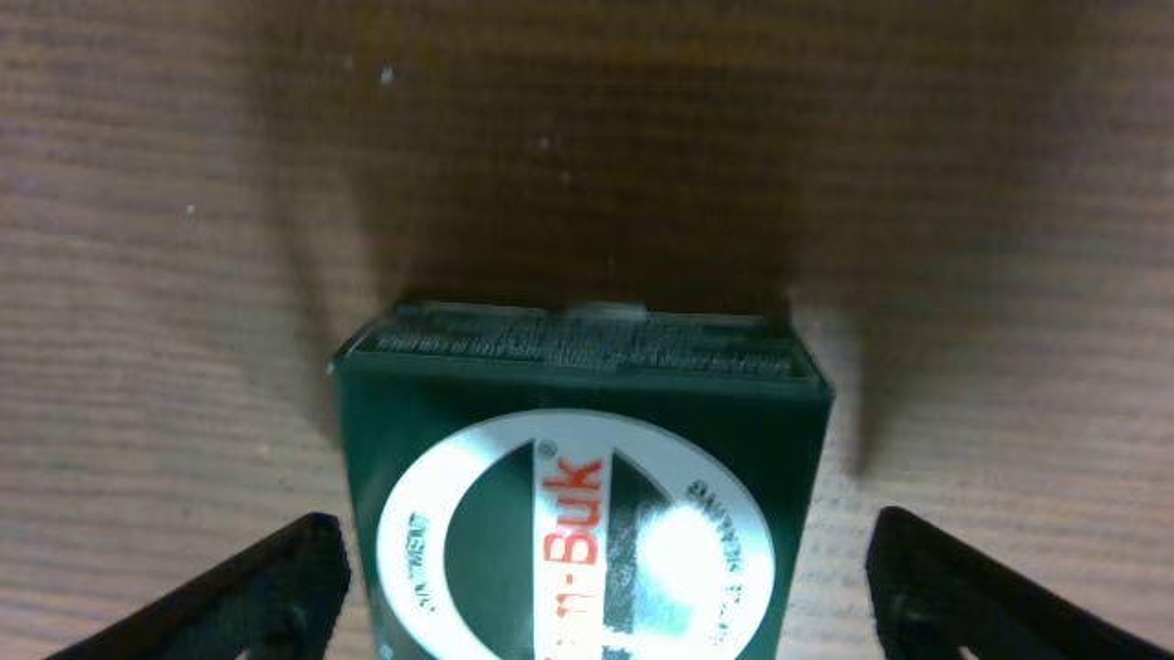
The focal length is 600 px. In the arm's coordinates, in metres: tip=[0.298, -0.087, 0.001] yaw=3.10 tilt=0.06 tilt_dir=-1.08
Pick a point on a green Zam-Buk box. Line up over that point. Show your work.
Green Zam-Buk box: at (584, 442)
Where the gripper would land: (585, 541)
Error right in the image ≈ 0.000 m
Error up in the image ≈ 0.026 m
Image right, in the arm's axes = (cos(yaw), sin(yaw)) = (cos(3.10), sin(3.10)) = (-0.999, 0.042)
Image up, in the arm's axes = (-sin(yaw), cos(yaw)) = (-0.042, -0.999)
Move = error right × image right + error up × image up = 0.000 × (-0.999, 0.042) + 0.026 × (-0.042, -0.999) = (-0.001, -0.026) m
New position = tip + move = (0.298, -0.087) + (-0.001, -0.026) = (0.297, -0.113) m
Length of the move = √((-0.001)² + (-0.026)²) = 0.026 m
Lined up already (within 0.02 m)? 0.026 ≥ 0.02, so no
